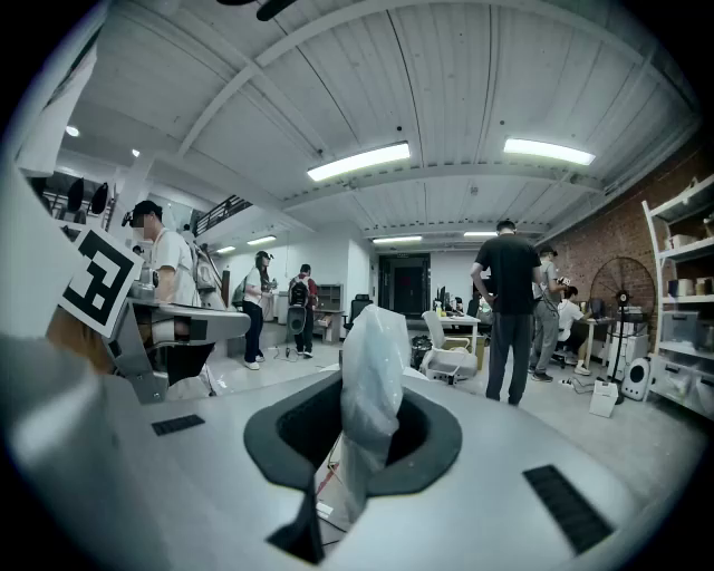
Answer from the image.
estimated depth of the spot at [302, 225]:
3.51 meters
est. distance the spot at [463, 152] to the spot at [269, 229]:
4.46 meters
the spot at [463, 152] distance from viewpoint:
1.54 meters
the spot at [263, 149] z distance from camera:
1.61 meters
